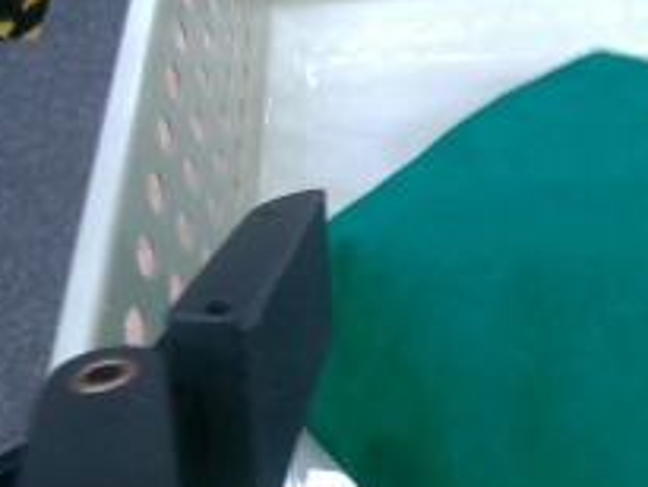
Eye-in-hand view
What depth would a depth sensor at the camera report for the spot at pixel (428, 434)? 5.7 inches
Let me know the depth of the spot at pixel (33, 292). 39.9 inches
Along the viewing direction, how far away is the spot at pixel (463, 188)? 6.4 inches
